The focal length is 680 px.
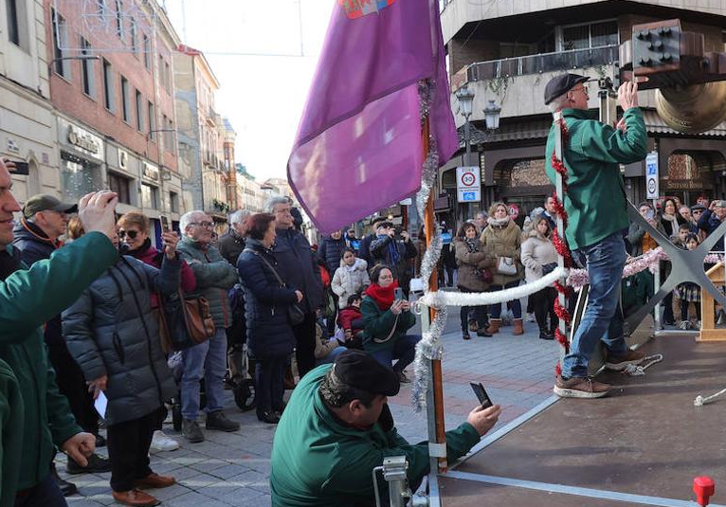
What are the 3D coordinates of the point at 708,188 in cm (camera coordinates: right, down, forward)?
(1200, -228, 2369)

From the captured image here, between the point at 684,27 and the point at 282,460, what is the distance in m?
23.6

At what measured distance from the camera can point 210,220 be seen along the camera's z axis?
6.17 m

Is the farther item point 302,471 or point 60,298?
point 302,471

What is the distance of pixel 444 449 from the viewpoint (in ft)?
10.1

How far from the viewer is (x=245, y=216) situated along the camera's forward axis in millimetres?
6782

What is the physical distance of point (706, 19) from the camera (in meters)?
22.8

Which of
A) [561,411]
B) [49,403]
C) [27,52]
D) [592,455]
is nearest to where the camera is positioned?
[49,403]

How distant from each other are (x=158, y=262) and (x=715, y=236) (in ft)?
15.1

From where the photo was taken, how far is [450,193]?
2640cm

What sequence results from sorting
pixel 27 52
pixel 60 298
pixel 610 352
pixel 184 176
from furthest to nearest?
pixel 184 176 → pixel 27 52 → pixel 610 352 → pixel 60 298

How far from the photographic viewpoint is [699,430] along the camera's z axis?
3.62m

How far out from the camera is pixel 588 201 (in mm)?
4386

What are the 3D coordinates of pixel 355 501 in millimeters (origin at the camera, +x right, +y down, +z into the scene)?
(-29, 1031, 2893)

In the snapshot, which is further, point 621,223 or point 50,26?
point 50,26

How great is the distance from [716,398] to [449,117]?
251 cm

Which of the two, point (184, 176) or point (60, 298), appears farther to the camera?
point (184, 176)

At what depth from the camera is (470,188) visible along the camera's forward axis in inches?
598

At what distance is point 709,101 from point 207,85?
66.1m

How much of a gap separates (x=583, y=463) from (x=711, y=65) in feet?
10.2

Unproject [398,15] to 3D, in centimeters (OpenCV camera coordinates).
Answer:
(15, -98, 277)

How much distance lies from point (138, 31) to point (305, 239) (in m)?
15.2

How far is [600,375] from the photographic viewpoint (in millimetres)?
4902
